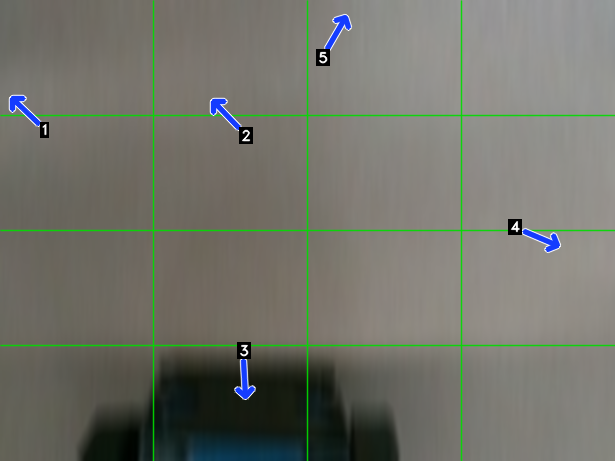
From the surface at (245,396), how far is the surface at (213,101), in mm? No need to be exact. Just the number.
51
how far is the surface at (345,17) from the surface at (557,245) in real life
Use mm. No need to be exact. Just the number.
56
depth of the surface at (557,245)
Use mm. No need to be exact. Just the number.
162
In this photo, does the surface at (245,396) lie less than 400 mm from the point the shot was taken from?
Yes
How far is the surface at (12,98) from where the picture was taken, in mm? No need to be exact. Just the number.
149
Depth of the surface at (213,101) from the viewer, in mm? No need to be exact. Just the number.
150
